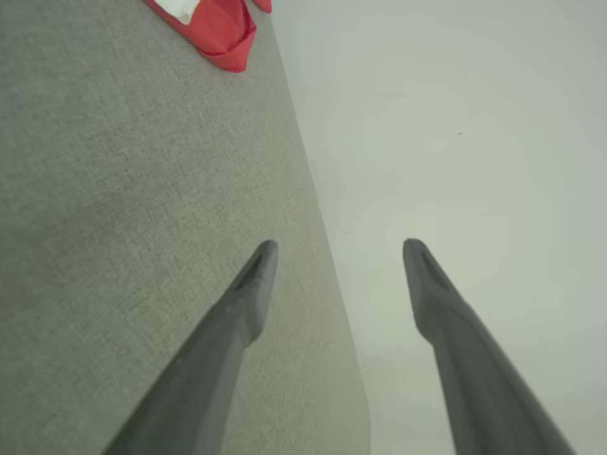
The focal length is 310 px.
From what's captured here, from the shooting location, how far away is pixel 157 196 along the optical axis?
16.8 cm

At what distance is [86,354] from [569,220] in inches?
30.24

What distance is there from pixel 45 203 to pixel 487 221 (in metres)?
0.681

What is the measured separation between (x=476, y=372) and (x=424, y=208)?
1.982ft

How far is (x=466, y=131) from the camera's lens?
0.535 metres

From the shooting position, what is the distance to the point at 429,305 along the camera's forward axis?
0.077 meters

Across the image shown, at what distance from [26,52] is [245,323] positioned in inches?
5.18

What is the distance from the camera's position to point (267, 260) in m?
0.099

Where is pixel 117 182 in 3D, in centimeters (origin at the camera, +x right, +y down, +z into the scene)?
(-8.4, -2.1, 14.9)

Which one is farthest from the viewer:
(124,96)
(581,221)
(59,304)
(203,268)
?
(581,221)

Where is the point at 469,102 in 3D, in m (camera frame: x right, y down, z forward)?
(0.294, -0.222, 0.514)

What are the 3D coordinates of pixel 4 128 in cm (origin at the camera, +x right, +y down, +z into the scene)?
(-10.3, -3.4, 11.2)

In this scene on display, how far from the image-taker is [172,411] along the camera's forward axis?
0.057m

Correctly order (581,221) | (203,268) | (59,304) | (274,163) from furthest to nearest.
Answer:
(581,221) → (274,163) → (203,268) → (59,304)

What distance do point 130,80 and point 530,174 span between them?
2.127 ft

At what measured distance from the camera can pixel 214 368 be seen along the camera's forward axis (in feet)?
0.220

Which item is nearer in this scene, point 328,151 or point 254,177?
point 254,177

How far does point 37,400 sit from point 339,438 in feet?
1.297

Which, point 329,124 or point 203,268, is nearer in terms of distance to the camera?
point 203,268

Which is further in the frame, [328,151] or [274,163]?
[328,151]

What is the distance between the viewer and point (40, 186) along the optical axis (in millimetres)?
121

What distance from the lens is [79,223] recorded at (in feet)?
0.433

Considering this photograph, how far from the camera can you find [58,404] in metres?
0.116
